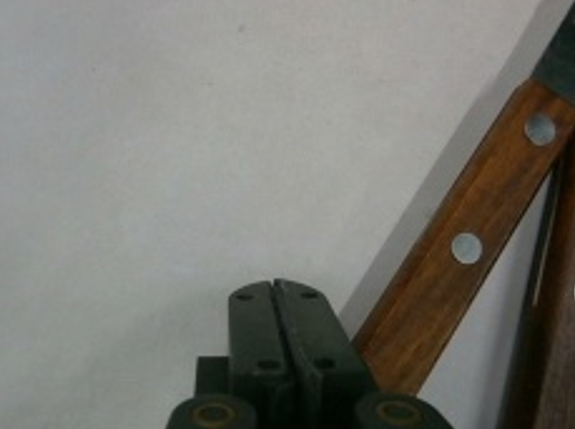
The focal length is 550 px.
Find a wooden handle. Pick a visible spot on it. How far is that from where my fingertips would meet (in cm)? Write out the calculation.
Where the fingertips would meet: pixel (274, 325), depth ≈ 11.4 cm
Wooden handle: pixel (415, 317), depth ≈ 10.5 cm
Ahead = object depth - fingertip depth = 10.5 - 11.4 = -0.9 cm
Right of the fingertips ≈ 2.6 cm
Down from the fingertips ≈ -0.2 cm
Straight-line distance = sqrt(ahead^2 + right^2 + down^2) = sqrt((-0.9)^2 + 2.6^2 + (-0.2)^2) = 2.8 cm
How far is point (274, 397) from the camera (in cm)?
7.3
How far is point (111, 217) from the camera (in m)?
0.11
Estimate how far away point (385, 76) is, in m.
0.12
